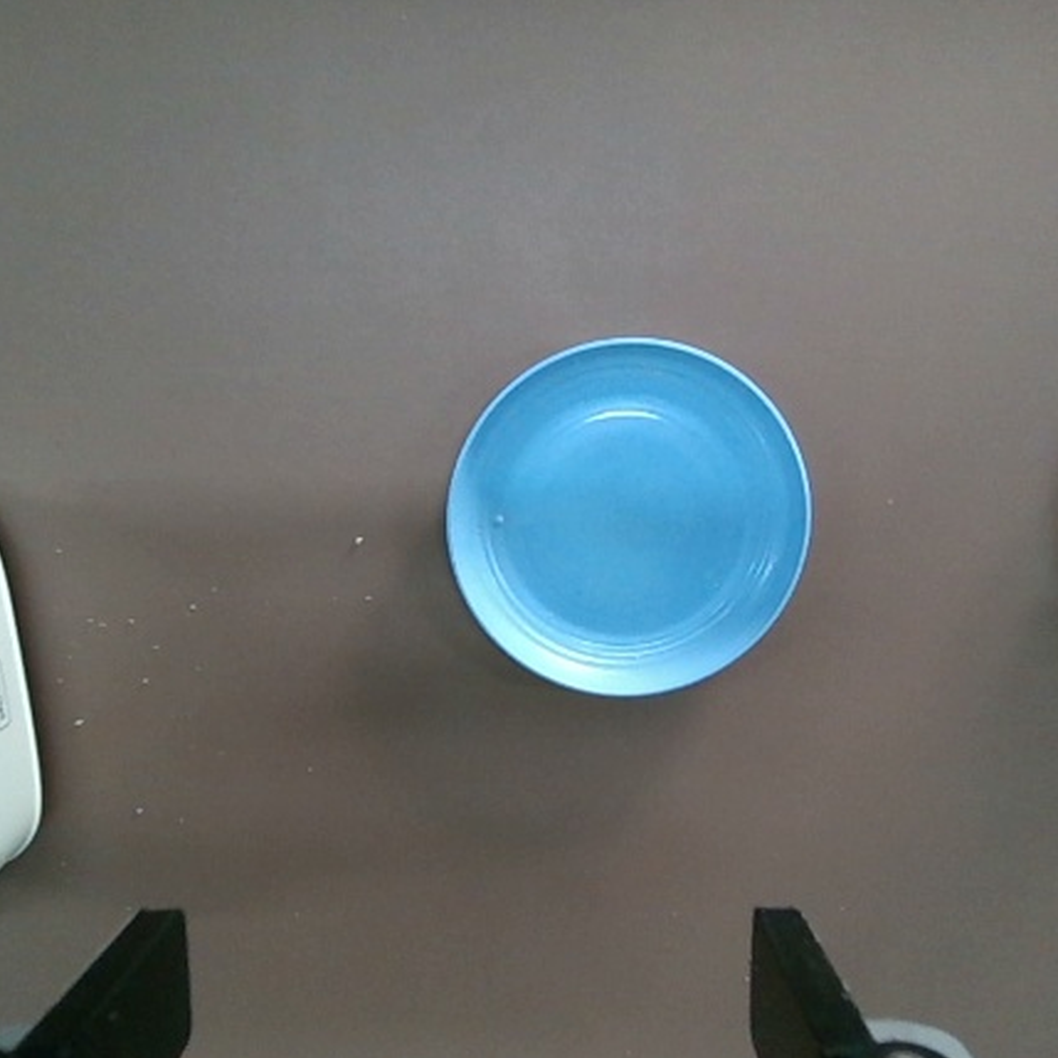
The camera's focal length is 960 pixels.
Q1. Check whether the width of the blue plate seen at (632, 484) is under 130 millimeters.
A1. Nope

